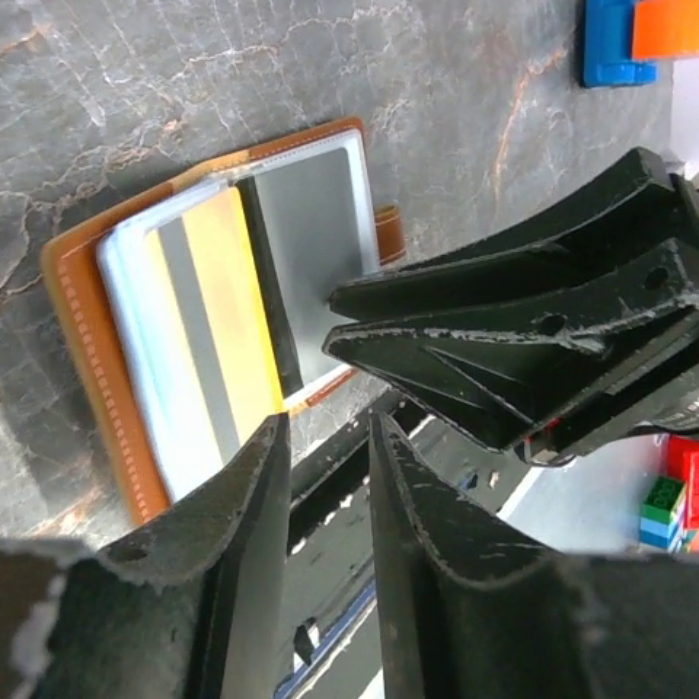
In the approach direction, what's the distance between the fingertips and the brown leather bifold card holder at pixel (283, 181)? Answer in metres. Number only.
Answer: 0.102
Relative to the TCP, is the brown leather bifold card holder at pixel (283, 181) off to the right? (Y/N)
Answer: N
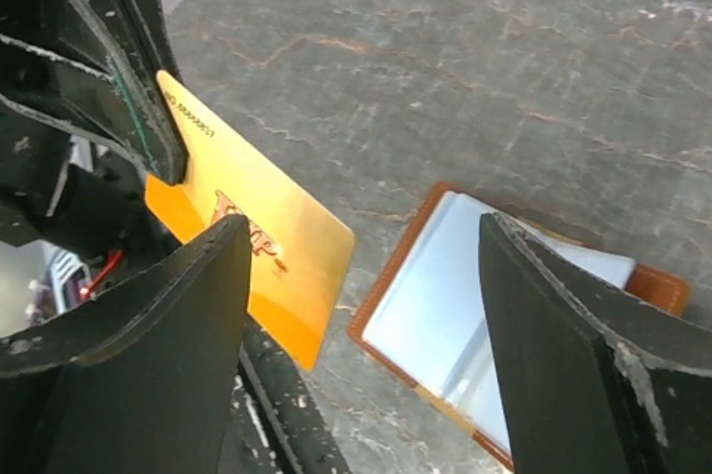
In the approach direction, what's the distance between the fingertips and the tan credit card at pixel (236, 182)? Answer in metres. Number only.
Answer: 0.025
Relative to the TCP, is the tan credit card at pixel (236, 182) off to the right? (Y/N)
Answer: N
